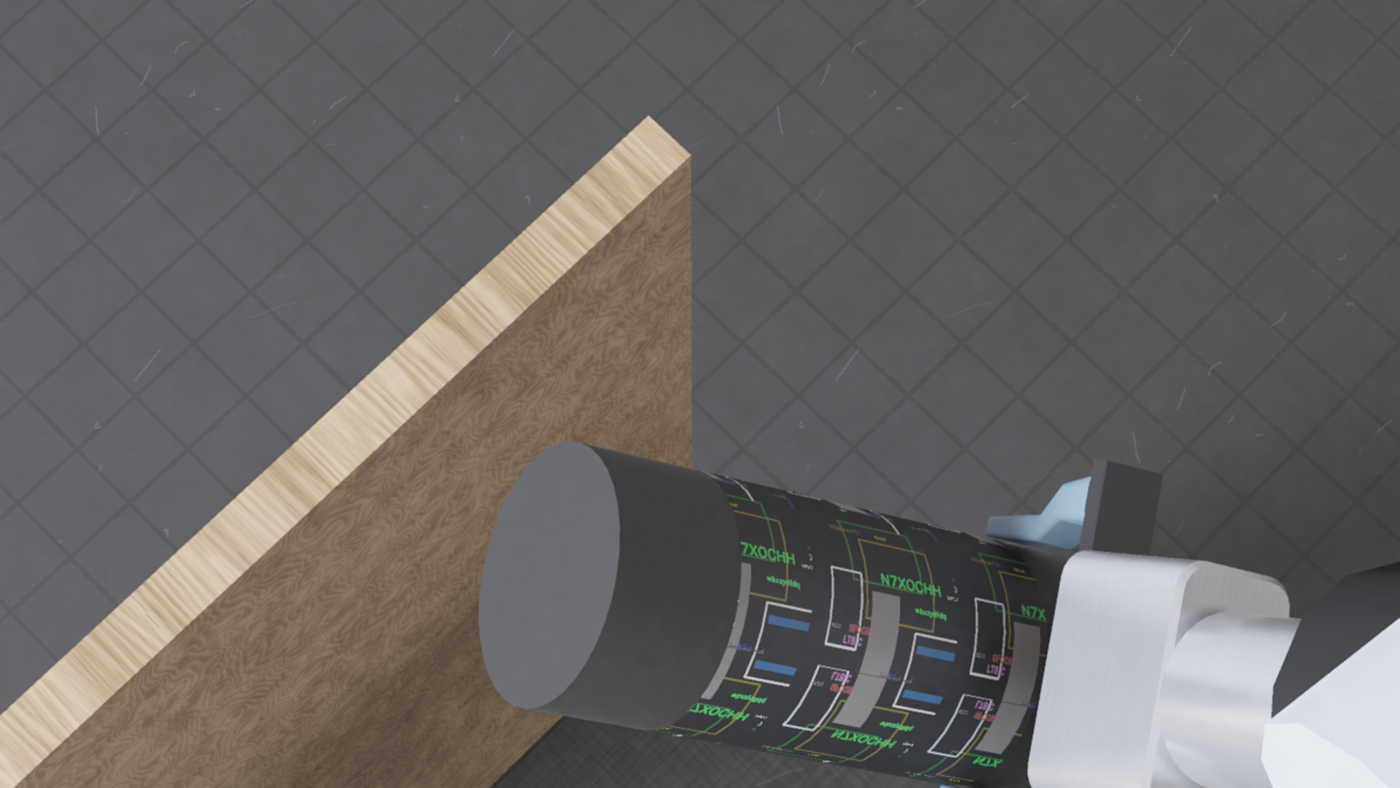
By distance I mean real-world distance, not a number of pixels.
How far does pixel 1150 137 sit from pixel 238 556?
1.404m

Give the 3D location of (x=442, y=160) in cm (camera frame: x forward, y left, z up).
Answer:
(225.8, 19.2, 17.4)

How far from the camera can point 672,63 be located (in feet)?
7.485

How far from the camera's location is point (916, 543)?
34.98 inches

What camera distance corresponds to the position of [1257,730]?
0.783 metres

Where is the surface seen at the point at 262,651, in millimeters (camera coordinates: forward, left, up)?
(1051, 151, -89)

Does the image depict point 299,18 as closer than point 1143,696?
No

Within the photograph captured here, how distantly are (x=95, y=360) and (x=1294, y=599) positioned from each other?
882 millimetres

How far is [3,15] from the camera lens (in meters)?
2.292

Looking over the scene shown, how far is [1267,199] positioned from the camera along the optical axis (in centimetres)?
225.0

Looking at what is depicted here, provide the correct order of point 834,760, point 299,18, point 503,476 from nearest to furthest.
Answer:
point 834,760, point 503,476, point 299,18

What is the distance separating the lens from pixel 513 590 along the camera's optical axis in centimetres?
86.5

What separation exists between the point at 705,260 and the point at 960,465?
0.793ft

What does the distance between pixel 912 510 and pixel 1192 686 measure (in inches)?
54.09

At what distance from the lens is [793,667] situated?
85.2 cm

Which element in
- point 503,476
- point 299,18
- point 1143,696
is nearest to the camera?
point 1143,696

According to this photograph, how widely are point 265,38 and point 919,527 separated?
1473 millimetres

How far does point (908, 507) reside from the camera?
7.151 feet

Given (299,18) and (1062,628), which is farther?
(299,18)

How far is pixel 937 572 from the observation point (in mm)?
884

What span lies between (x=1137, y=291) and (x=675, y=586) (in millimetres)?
1444

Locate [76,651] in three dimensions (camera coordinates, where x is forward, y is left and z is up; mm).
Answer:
(959, 197, -81)

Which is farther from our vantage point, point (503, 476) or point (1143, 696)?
point (503, 476)
